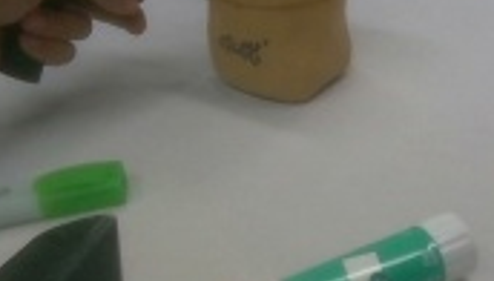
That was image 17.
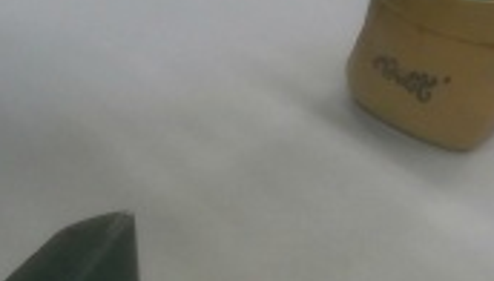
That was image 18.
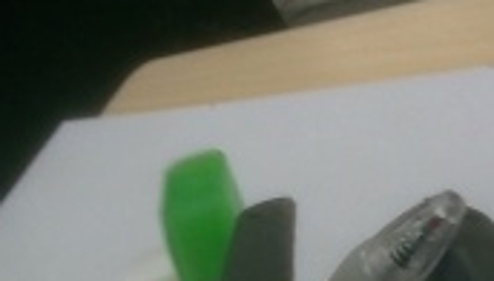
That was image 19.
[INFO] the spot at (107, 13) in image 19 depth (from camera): 45.7 inches.
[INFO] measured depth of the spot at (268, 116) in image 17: 14.0 inches.
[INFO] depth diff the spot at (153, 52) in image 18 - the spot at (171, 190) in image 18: 3.3 inches.
